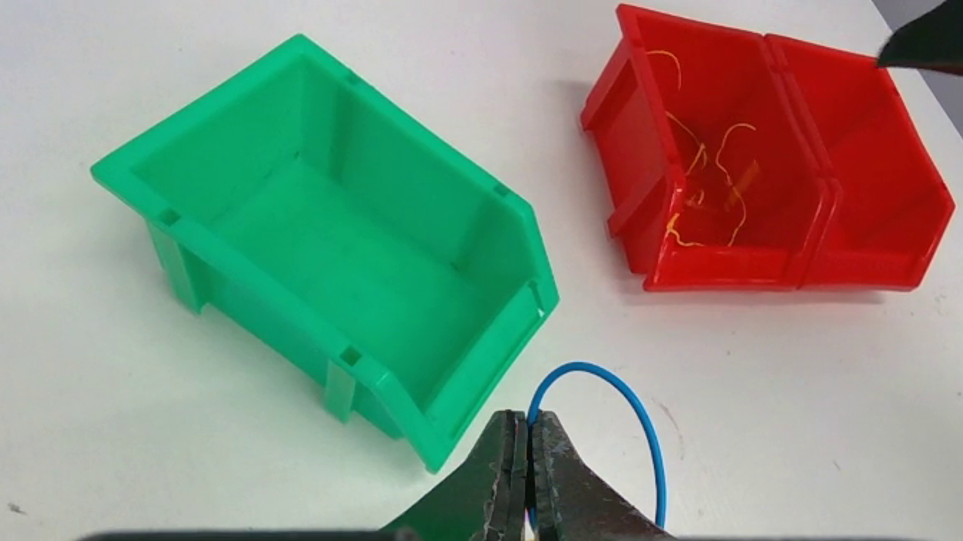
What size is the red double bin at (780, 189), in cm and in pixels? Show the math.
Actual size ≈ 25.9 cm
Edge pixels: (594, 138), (952, 211)
Apparent size = sqrt((952 - 594)^2 + (211 - 138)^2) = 365 px
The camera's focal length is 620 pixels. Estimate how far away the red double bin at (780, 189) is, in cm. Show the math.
Distance = focal length * actual size / apparent size = 620 * 25.9 / 365 = 44.0 cm
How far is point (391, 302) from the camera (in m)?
0.34
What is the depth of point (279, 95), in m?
0.30
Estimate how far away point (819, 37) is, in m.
0.62
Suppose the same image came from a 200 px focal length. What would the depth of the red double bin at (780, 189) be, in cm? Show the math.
Distance = focal length * actual size / apparent size = 200 * 25.9 / 365 = 14.2 cm
